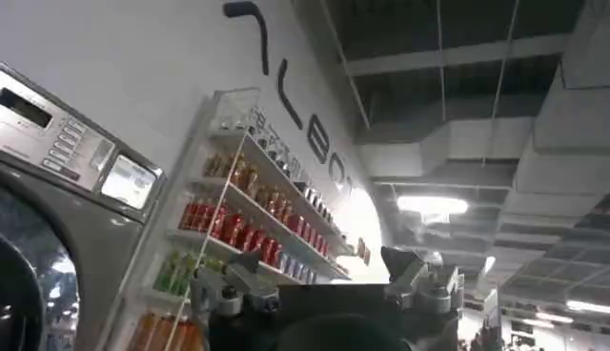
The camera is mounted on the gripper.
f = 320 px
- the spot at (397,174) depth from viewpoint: 5.73 metres
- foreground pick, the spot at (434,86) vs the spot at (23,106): the spot at (23,106)
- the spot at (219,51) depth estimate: 2.23 metres
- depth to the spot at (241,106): 2.17 metres
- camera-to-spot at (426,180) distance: 5.58 metres
